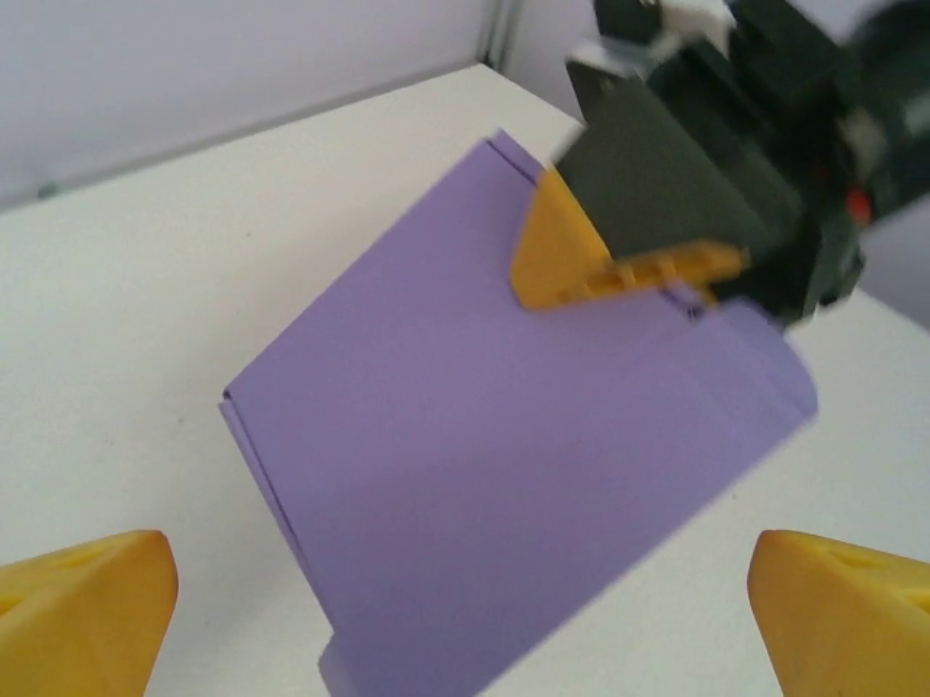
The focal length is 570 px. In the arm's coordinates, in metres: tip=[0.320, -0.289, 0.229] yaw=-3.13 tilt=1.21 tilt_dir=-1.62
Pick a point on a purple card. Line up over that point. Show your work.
Purple card: at (467, 458)
Spot straight below the gripper: (423, 678)
Error right in the picture ≈ 0.007 m
Error up in the picture ≈ 0.049 m
Picture right, in the arm's axes = (cos(yaw), sin(yaw)) = (cos(-3.13), sin(-3.13)) = (-1.000, -0.012)
Picture up, in the arm's axes = (-sin(yaw), cos(yaw)) = (0.012, -1.000)
Move = error right · picture right + error up · picture up = 0.007 · (-1.000, -0.012) + 0.049 · (0.012, -1.000) = (-0.006, -0.049) m
New position = tip + move = (0.320, -0.289) + (-0.006, -0.049) = (0.314, -0.338) m
Length of the move = √((-0.006)² + (-0.049)²) = 0.049 m
Lined up already (within 0.02 m)? 0.049 ≥ 0.02, so no
